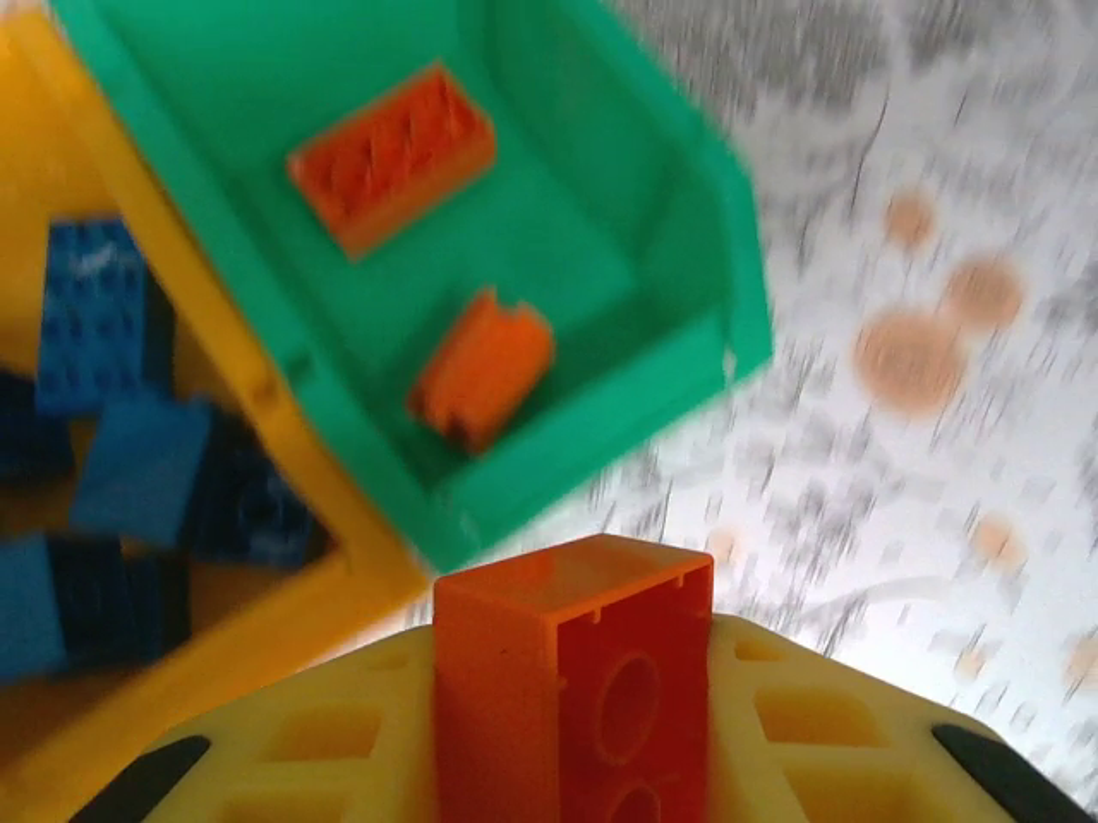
Tallying items from right to left across the image, does the blue brick at <108, 321> get tallied before the orange brick at <374, 172>?
no
Taking error as where the robot ended minus where it should be, in image x increasing rightward: if it should be at the orange brick at <374, 172> but ended at the blue brick at <108, 321>, is the error positive or negative?
negative
